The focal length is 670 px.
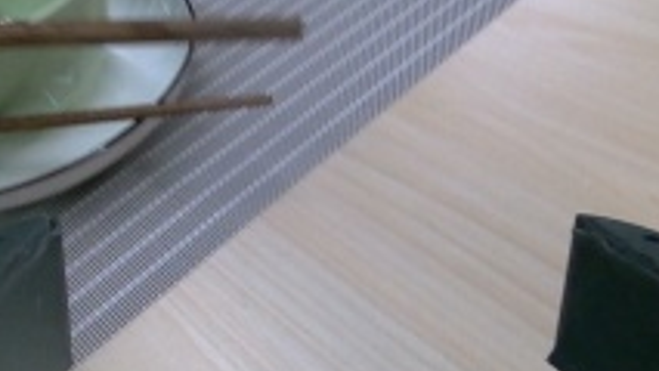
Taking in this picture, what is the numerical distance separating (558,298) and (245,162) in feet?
0.441

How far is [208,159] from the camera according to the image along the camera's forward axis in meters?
0.292

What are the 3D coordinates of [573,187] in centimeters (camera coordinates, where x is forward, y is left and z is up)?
(27.1, -9.3, -0.1)

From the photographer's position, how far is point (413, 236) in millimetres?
258

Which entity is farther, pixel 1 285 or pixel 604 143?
pixel 604 143

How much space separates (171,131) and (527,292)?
0.549 feet

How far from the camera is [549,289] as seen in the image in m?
0.240

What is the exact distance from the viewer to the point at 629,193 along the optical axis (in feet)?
0.877

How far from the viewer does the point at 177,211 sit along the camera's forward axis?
0.273m

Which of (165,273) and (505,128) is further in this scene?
(505,128)

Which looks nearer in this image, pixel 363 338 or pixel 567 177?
pixel 363 338

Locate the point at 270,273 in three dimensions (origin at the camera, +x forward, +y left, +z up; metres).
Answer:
(0.250, 0.022, -0.033)

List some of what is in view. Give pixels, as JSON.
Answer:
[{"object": "small plate", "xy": [94, 137]}]

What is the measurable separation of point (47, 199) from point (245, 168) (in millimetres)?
87

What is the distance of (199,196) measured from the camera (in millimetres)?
278

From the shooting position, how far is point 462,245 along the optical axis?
25.5 centimetres

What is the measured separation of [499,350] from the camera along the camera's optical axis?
0.225 metres
